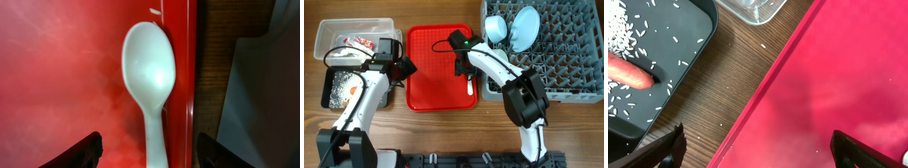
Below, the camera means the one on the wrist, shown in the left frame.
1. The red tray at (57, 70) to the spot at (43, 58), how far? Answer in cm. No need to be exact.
1cm
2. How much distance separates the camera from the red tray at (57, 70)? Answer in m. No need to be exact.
0.10m
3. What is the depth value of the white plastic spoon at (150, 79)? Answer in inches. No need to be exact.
4in
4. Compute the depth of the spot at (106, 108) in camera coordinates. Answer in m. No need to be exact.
0.11m
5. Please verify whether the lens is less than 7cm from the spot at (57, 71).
no
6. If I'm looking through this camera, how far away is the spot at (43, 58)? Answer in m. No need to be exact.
0.10m
